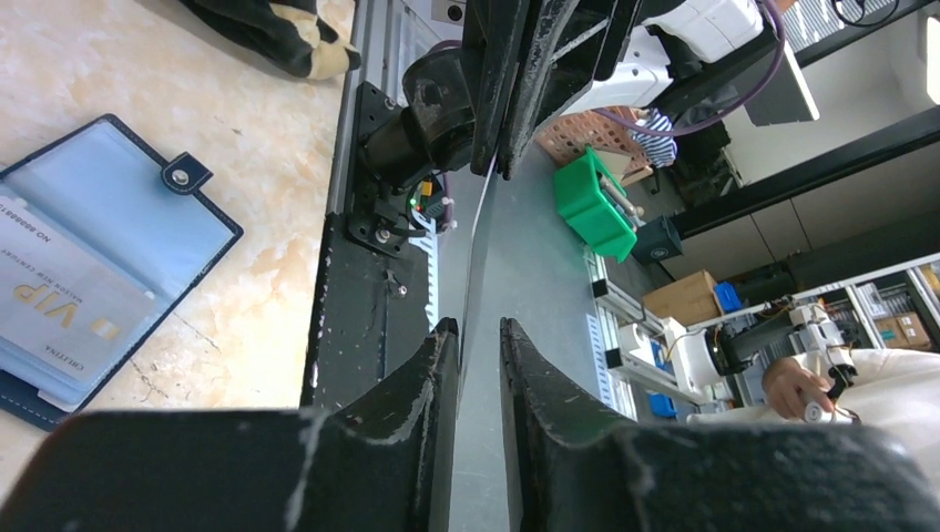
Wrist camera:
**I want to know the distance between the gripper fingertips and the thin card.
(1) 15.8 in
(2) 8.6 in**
(2)

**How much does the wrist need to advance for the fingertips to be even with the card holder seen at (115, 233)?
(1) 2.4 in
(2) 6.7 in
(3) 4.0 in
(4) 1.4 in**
(3)

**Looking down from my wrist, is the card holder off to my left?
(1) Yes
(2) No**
(1)

